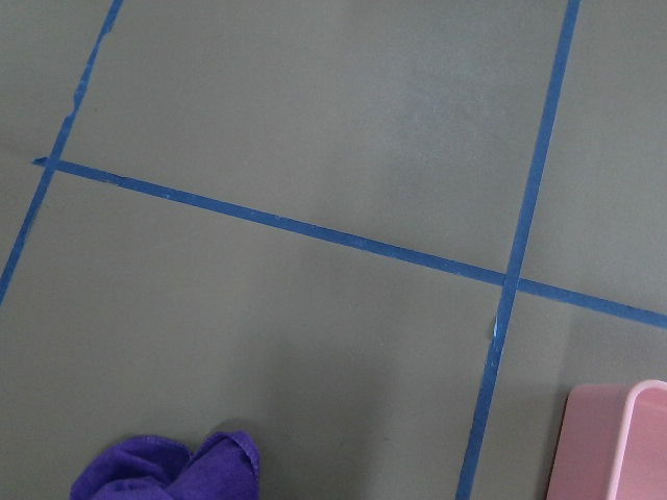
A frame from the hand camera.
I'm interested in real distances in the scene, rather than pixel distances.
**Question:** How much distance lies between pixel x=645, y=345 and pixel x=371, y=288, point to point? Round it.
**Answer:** 21 centimetres

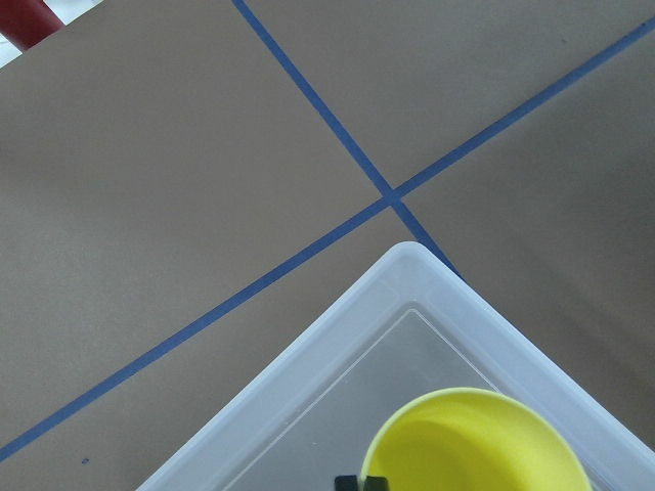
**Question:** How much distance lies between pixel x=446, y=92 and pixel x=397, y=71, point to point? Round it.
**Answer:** 5 centimetres

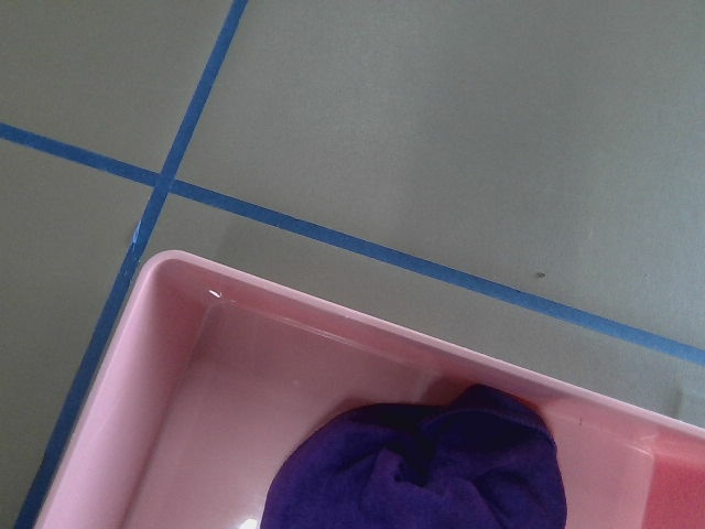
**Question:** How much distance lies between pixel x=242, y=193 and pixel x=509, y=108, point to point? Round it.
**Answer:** 20 centimetres

